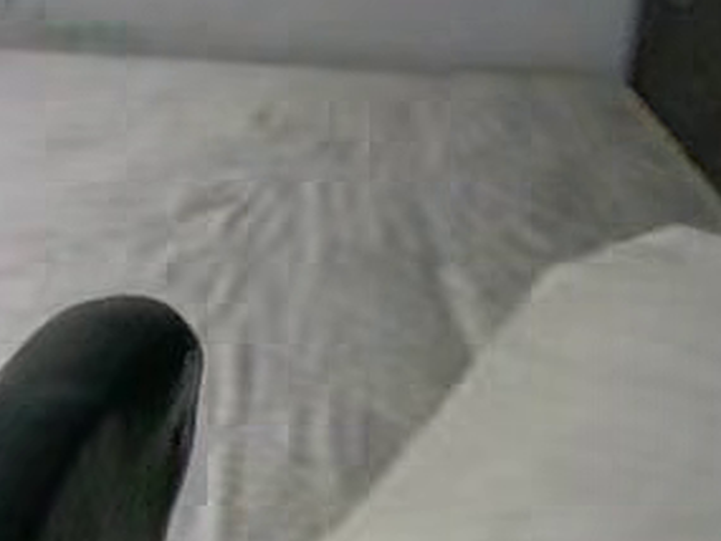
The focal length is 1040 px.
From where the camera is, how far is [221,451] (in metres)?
0.686

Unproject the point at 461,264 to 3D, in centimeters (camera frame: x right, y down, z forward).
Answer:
(9.3, -0.6, 93.0)

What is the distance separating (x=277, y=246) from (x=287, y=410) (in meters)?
0.242

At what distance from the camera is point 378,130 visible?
1.186 m

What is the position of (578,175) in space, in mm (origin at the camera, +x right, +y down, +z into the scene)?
(237, -103, 1108)

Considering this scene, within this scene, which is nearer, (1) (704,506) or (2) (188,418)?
(2) (188,418)

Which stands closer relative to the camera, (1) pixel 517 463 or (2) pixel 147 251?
(1) pixel 517 463

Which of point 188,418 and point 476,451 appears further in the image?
point 476,451

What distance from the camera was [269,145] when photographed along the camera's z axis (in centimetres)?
113.2

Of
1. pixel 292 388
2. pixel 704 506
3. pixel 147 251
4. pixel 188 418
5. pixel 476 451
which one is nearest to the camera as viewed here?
pixel 188 418

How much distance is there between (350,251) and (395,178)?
0.168m

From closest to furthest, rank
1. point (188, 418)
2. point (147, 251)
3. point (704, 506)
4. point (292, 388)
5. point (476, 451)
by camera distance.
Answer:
point (188, 418) → point (704, 506) → point (476, 451) → point (292, 388) → point (147, 251)

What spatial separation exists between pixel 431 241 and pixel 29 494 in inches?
35.27

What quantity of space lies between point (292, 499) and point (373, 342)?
0.629 feet

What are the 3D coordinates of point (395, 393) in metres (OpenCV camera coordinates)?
(0.027, 0.089, 0.755)

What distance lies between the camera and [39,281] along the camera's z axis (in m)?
0.865

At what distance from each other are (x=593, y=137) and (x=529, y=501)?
0.821 m

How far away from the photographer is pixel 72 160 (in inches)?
42.11

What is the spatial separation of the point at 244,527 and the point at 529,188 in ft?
1.847

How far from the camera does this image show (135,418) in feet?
0.284

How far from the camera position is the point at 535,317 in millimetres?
656

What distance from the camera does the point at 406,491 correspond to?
0.490 meters

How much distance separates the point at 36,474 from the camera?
0.235 feet
